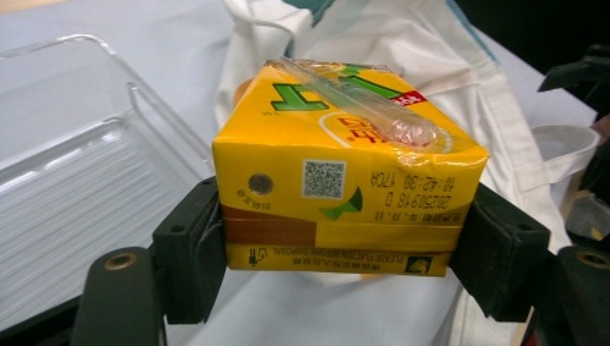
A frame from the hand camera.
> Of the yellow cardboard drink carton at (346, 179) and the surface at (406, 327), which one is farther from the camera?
the surface at (406, 327)
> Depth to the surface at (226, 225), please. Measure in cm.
8.1cm
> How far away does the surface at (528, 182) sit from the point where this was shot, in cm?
29.9cm
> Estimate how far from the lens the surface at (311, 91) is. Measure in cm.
10.4cm
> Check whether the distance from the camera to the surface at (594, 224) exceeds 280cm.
no
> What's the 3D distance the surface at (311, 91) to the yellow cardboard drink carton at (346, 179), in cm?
4.4cm
